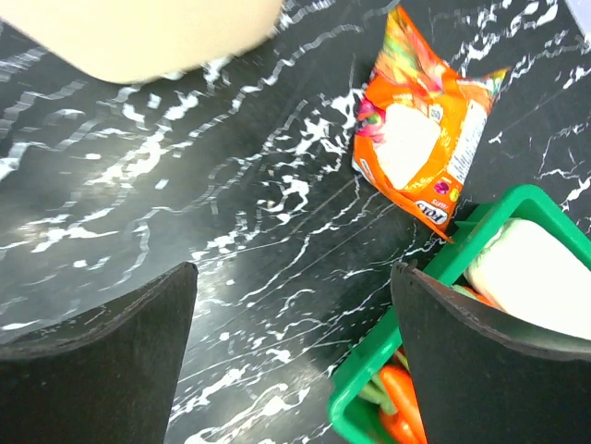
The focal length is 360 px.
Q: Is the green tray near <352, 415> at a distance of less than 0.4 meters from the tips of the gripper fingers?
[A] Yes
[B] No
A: [A] Yes
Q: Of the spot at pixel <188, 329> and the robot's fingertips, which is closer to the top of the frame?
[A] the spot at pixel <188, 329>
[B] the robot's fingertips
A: [B] the robot's fingertips
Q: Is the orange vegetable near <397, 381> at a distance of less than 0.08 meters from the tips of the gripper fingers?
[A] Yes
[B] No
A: [B] No
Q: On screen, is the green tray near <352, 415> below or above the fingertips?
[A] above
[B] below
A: [B] below
